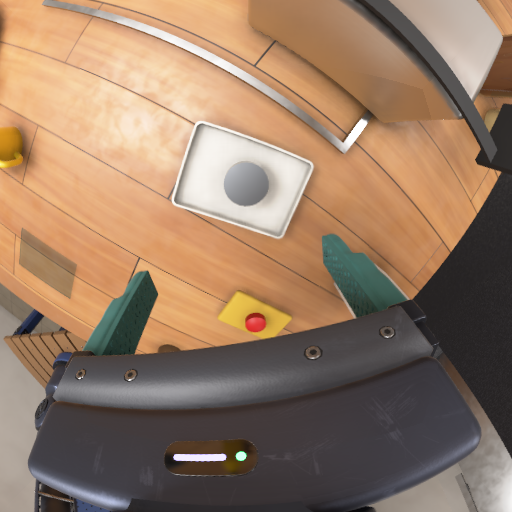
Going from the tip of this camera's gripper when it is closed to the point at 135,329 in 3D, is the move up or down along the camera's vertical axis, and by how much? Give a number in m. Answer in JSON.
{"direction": "down", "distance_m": 0.032}

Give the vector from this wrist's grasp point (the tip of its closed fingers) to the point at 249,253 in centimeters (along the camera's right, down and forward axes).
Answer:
(0.2, -1.1, 26.1)

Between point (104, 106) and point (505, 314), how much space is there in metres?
1.548

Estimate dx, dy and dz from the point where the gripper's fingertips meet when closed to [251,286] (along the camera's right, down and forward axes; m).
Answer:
(0.005, 0.048, 0.292)

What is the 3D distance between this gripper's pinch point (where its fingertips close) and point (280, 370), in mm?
102

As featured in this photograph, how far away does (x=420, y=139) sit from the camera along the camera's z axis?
336 mm

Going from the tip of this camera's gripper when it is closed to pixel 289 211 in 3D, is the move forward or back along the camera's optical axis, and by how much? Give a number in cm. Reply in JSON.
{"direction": "forward", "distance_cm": 22.4}

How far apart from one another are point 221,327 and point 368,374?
46.3cm

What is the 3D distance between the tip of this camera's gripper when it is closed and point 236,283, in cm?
29.0

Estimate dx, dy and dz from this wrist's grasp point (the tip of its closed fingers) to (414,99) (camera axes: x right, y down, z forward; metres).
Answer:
(0.183, -0.175, 0.037)

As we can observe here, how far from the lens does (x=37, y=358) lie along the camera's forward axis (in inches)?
23.39

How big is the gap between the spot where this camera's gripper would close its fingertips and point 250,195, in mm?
193

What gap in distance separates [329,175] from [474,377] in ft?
3.853

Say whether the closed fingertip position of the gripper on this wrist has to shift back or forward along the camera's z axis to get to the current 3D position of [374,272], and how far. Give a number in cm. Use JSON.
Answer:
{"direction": "back", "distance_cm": 5.0}

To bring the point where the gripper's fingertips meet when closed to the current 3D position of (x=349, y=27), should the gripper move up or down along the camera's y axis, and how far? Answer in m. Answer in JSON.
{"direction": "up", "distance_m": 0.218}

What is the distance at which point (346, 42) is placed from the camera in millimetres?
173

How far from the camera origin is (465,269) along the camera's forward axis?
1.020 metres

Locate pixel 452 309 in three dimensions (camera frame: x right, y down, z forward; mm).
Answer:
(1049, 286, 1002)

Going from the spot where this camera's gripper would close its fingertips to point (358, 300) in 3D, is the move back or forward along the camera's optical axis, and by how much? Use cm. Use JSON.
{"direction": "back", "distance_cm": 5.2}

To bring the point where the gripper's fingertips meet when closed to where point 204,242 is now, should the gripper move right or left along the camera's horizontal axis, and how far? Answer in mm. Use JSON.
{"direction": "left", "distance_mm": 71}
